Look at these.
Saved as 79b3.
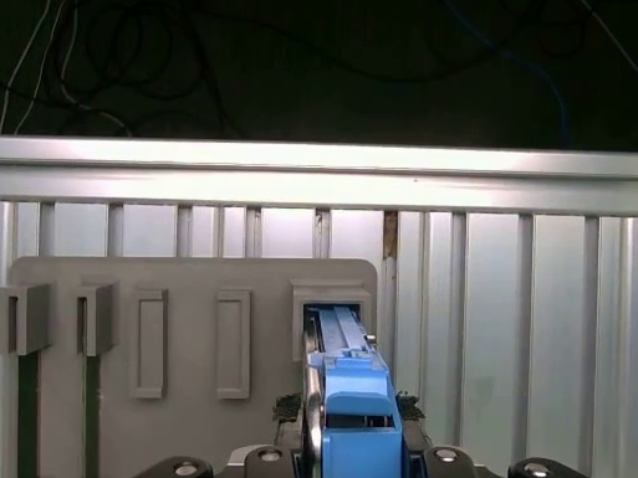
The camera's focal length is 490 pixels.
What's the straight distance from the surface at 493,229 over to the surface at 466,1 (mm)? 1007
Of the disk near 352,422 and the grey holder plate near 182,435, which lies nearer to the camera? disk
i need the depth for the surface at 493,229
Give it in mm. 290
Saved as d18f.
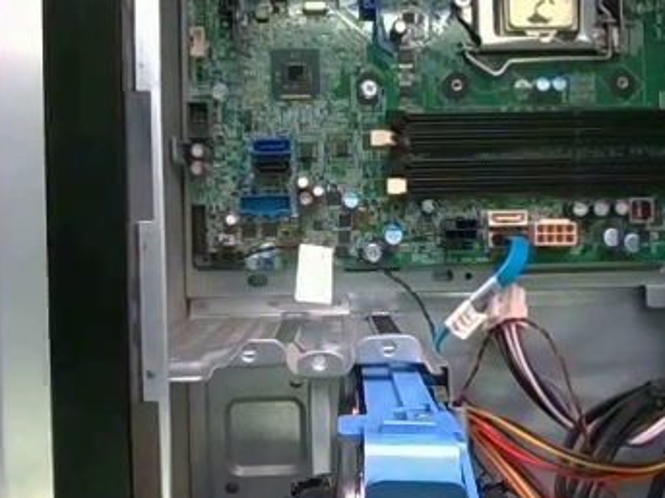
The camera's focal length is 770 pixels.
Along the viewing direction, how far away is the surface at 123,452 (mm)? 185
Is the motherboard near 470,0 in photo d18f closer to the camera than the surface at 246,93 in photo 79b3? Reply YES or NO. YES.
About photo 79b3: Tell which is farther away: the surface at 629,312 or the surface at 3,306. surface at 629,312
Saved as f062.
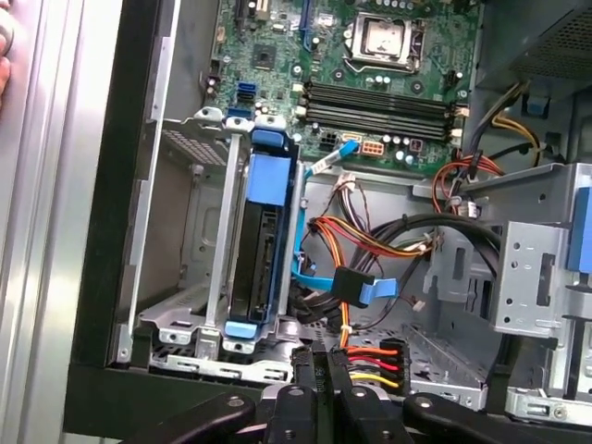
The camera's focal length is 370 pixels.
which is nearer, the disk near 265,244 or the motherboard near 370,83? disk
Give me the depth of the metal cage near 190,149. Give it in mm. 280
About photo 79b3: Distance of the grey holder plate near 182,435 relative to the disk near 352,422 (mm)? 183
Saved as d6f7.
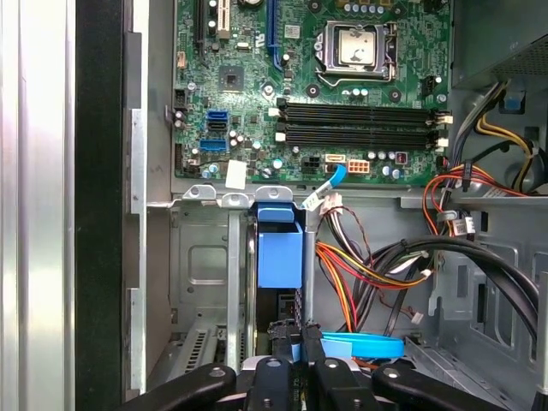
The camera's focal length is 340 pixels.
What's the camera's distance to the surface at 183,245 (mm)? 310
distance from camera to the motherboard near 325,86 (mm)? 301
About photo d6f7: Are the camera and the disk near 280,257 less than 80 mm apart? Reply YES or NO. NO.
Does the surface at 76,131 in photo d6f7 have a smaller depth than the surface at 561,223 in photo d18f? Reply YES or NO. YES.
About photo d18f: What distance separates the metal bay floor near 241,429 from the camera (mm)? 359
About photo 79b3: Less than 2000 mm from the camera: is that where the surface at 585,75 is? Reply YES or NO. YES.
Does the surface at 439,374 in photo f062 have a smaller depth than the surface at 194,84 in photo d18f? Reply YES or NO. YES.
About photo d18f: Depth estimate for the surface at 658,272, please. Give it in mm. 349
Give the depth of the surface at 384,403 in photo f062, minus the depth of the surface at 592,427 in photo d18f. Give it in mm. -198
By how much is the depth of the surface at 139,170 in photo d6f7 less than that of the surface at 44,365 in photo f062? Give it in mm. 212
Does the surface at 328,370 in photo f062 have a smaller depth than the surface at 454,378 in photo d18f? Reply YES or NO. YES.
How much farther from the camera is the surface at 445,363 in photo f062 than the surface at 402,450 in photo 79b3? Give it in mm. 123
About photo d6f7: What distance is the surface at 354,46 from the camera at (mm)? 299
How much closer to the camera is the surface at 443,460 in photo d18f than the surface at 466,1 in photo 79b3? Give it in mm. 975
